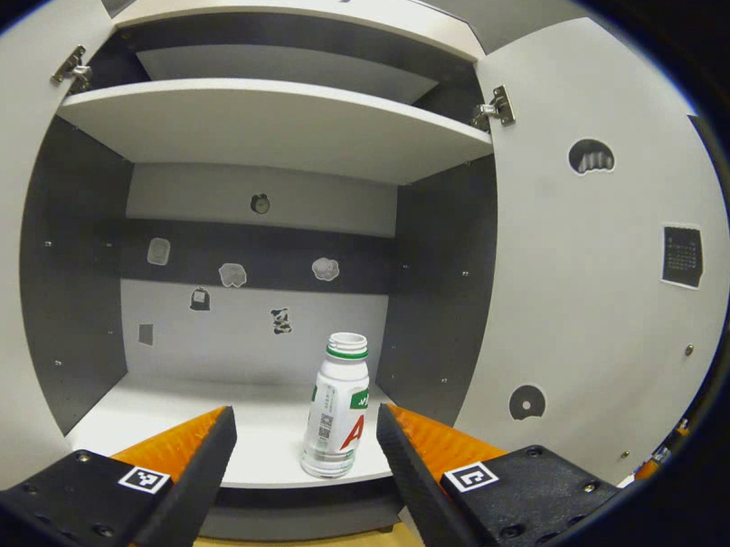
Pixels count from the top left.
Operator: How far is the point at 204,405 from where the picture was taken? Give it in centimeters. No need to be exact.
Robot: 36 centimeters
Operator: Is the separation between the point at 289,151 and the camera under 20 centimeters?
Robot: no
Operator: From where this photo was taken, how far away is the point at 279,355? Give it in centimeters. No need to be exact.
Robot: 48 centimeters
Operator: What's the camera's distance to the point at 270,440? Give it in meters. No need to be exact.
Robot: 0.31 meters
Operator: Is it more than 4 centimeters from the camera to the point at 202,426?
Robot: yes
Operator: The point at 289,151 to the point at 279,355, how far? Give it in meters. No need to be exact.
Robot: 0.39 meters
